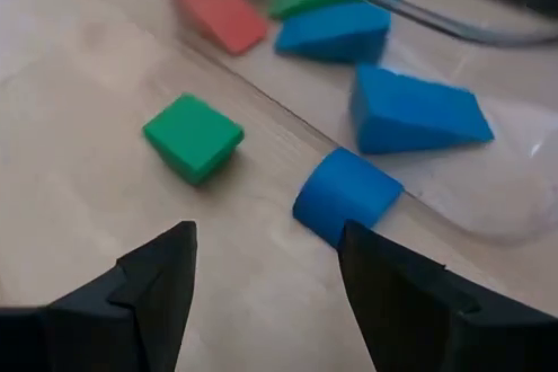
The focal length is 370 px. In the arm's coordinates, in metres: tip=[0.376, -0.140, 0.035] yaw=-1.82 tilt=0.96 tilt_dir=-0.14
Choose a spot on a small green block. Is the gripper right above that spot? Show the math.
Small green block: pixel (194, 135)
Spot straight below the gripper: (281, 280)
Offset right in the picture ~ -0.035 m
Offset up in the picture ~ 0.060 m
Picture right, in the arm's axes = (cos(yaw), sin(yaw)) = (cos(-1.82), sin(-1.82)) = (-0.247, -0.969)
Picture up, in the arm's axes = (-sin(yaw), cos(yaw)) = (0.969, -0.247)
Move = offset right * picture right + offset up * picture up = -0.035 * (-0.247, -0.969) + 0.060 * (0.969, -0.247) = (0.067, 0.019) m
Goal = tip + move = (0.376, -0.140) + (0.067, 0.019) = (0.443, -0.121) m
Length of the move = sqrt(0.067**2 + 0.019**2) = 0.070 m
Lined up (within 0.02 m)? 0.070 >= 0.02, so no
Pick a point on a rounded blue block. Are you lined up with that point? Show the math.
Rounded blue block: pixel (346, 193)
Spot straight below the gripper: (281, 280)
Offset right in the picture ~ 0.028 m
Offset up in the picture ~ 0.029 m
Picture right, in the arm's axes = (cos(yaw), sin(yaw)) = (cos(-1.82), sin(-1.82)) = (-0.247, -0.969)
Picture up, in the arm's axes = (-sin(yaw), cos(yaw)) = (0.969, -0.247)
Move = offset right * picture right + offset up * picture up = 0.028 * (-0.247, -0.969) + 0.029 * (0.969, -0.247) = (0.021, -0.034) m
Goal = tip + move = (0.376, -0.140) + (0.021, -0.034) = (0.397, -0.174) m
Length of the move = sqrt(0.021**2 + (-0.034)**2) = 0.040 m
Lined up (within 0.02 m)? 0.040 >= 0.02, so no
